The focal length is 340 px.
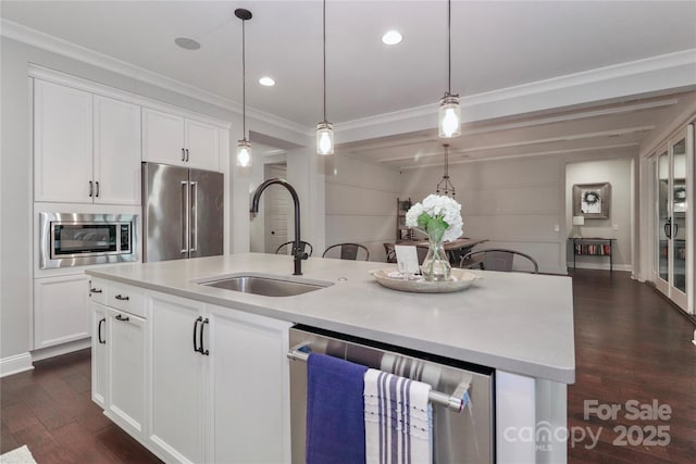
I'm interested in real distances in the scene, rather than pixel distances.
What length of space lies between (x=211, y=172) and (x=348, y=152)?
351cm

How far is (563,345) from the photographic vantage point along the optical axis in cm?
83

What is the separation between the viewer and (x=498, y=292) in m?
1.43

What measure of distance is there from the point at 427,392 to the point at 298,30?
2.88m

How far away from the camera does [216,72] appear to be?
350cm

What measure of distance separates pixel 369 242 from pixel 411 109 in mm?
3862

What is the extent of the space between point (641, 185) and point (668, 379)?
4934 millimetres

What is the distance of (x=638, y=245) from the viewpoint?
642 cm

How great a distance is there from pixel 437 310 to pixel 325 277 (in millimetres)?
774

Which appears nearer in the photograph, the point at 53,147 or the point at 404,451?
the point at 404,451

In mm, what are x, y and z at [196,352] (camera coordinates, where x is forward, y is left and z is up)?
(1417, 635, -505)

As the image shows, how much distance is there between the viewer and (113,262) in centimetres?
325

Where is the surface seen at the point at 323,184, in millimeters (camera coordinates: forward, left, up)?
(5953, 430, 841)

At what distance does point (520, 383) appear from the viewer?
30.4 inches

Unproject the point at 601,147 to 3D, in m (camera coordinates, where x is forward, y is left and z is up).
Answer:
(6.72, -5.04, 1.68)

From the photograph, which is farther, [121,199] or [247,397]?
[121,199]

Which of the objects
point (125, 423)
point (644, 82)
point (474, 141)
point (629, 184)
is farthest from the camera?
point (629, 184)

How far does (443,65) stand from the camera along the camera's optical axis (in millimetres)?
3344

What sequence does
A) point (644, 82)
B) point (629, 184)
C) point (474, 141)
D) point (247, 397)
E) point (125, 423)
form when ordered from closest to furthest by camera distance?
point (247, 397), point (125, 423), point (644, 82), point (474, 141), point (629, 184)

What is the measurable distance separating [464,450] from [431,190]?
28.5ft

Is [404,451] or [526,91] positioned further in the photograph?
[526,91]

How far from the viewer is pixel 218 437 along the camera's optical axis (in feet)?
4.46

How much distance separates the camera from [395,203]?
9.24 metres
